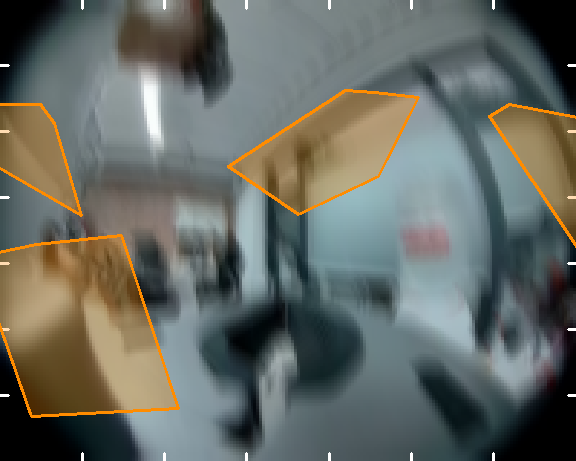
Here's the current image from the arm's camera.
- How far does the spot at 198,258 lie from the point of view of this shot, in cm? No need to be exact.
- It's 205 centimeters away.
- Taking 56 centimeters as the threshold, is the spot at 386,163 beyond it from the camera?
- yes
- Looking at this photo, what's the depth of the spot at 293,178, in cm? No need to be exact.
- It's 204 centimeters away.
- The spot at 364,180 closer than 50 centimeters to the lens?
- no
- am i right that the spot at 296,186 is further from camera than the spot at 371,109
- yes
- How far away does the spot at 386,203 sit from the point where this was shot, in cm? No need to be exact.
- Maybe 94 centimeters.
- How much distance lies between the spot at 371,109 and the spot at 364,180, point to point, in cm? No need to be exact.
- Close to 81 centimeters.
